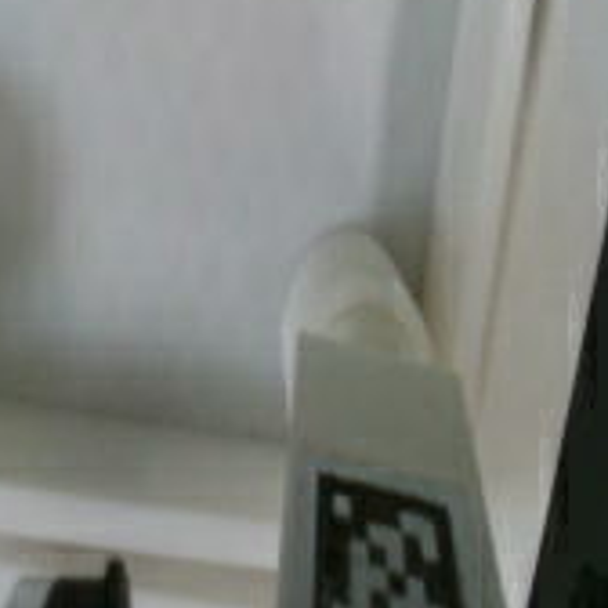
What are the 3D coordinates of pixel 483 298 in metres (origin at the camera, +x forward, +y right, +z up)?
(0.123, 0.039, 0.001)

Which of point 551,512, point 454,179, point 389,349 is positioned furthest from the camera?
point 551,512

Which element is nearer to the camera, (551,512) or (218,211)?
(218,211)

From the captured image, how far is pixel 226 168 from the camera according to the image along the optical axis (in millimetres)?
139

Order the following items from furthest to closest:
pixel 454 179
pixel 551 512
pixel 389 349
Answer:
pixel 551 512 > pixel 454 179 > pixel 389 349

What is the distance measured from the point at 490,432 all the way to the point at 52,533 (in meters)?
0.096

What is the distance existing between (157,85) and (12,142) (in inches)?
1.33

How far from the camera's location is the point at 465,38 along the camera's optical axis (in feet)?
0.451

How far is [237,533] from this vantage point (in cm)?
12.7

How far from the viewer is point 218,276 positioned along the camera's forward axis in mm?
143

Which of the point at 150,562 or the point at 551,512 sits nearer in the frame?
the point at 150,562

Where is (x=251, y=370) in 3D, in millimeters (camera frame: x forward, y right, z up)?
(148, -14, -10)

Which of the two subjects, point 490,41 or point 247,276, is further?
point 247,276

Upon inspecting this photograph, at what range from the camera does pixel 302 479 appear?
8.5 centimetres

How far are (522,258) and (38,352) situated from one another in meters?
0.115

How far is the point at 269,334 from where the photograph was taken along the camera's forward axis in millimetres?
147

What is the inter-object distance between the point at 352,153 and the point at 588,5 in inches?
2.13

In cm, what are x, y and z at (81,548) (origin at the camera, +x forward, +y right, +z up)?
(12.3, -4.7, -2.9)

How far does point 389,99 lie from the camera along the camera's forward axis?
141mm

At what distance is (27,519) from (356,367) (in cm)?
7.3

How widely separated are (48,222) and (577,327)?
122mm

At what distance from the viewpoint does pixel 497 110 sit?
118 mm

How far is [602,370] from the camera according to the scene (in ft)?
0.527
